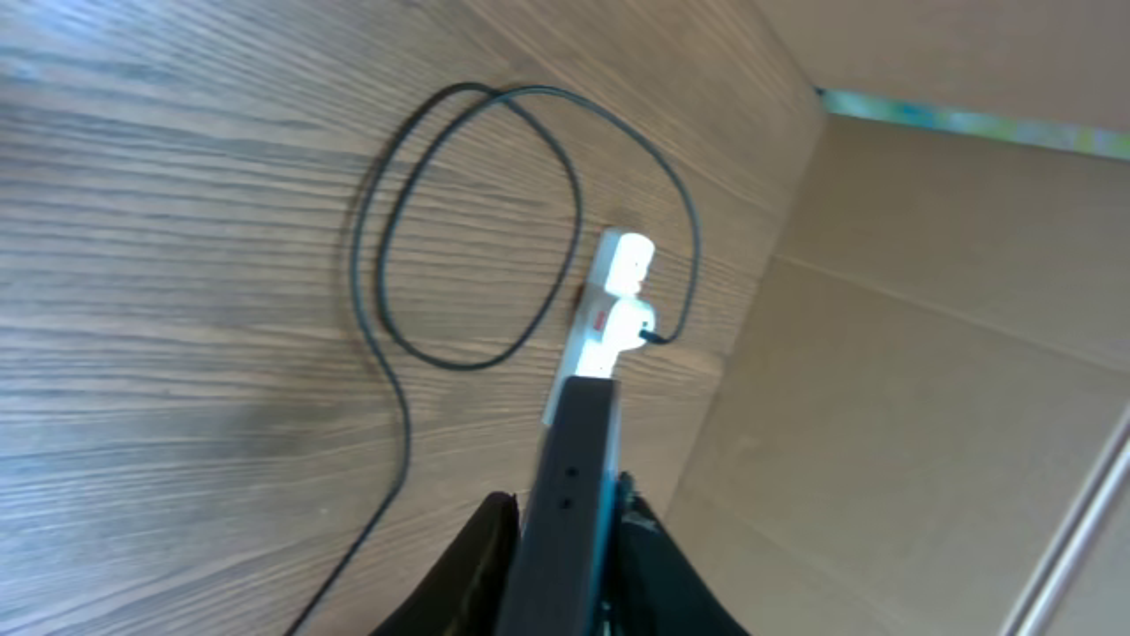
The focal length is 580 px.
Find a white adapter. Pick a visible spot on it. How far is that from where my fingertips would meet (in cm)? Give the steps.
Where the fingertips would meet: pixel (560, 522), depth ≈ 9.5 cm
White adapter: pixel (613, 317), depth ≈ 51.1 cm
Ahead = object depth − fingertip depth = 51.1 − 9.5 = 41.6 cm
Right of the fingertips ≈ 4.3 cm
Down from the fingertips ≈ -3.5 cm
Straight-line distance = √(ahead² + right² + down²) = √(41.6² + 4.3² + (-3.5)²) = 42.0 cm
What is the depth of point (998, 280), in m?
0.68
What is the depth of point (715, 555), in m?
0.88
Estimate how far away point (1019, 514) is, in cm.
65.0
